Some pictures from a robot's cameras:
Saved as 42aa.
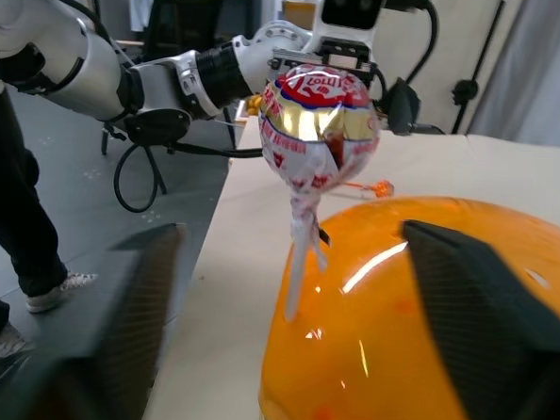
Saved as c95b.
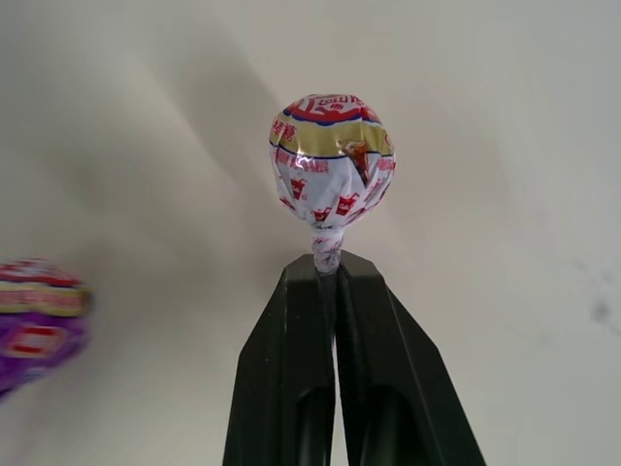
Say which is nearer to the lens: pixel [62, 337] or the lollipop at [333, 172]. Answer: The lollipop at [333, 172].
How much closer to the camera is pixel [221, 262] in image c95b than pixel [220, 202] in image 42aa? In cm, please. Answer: 39.3 cm.
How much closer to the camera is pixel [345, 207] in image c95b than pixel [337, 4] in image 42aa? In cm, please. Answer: 16.6 cm.
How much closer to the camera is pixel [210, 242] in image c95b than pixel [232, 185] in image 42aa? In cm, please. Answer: 42.7 cm.
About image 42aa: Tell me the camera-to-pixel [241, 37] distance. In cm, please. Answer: 35.6 cm.
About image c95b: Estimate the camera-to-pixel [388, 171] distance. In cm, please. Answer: 7.8 cm.
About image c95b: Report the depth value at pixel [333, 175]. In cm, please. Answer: 7.2 cm.
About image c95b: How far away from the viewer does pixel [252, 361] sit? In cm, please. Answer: 6.6 cm.
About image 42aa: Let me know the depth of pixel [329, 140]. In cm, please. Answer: 12.5 cm.
